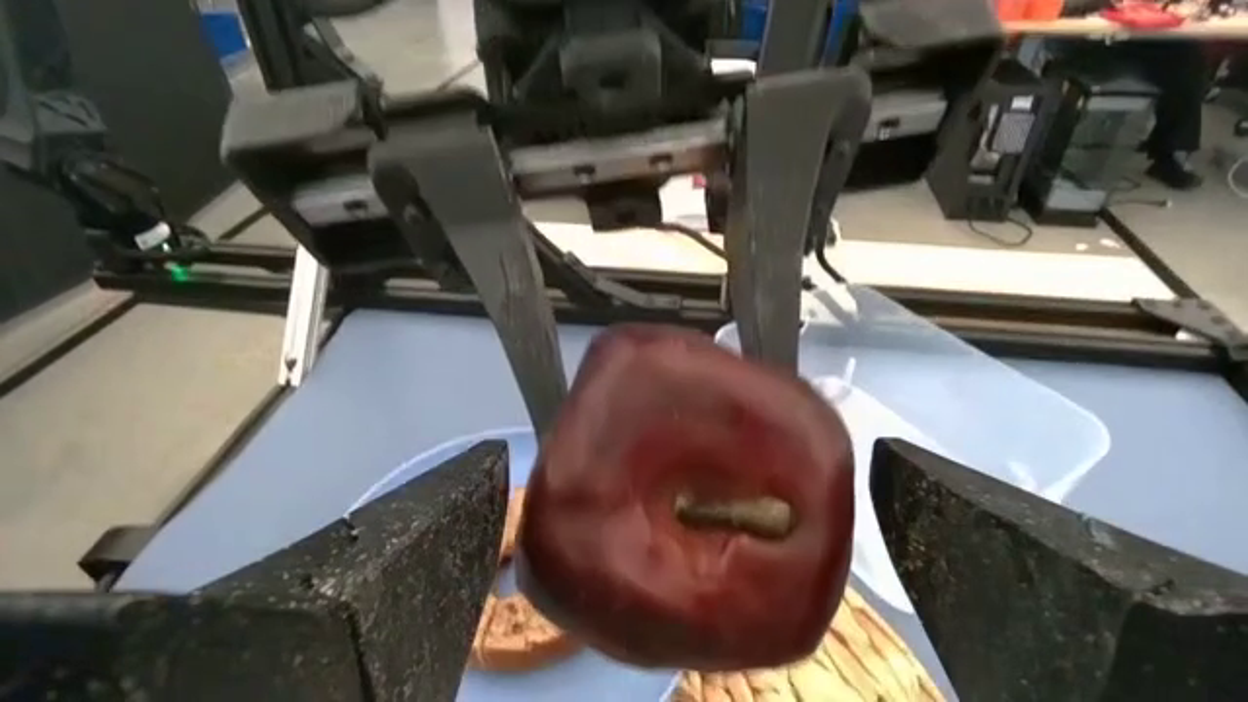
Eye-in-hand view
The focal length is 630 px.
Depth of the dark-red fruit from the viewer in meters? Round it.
From the viewpoint of this photo, the dark-red fruit is 0.09 m away.
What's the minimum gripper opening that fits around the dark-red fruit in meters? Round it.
To fit around the dark-red fruit, the fingers should spread 0.05 m.
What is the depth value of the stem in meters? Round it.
From the lens, the stem is about 0.10 m away.
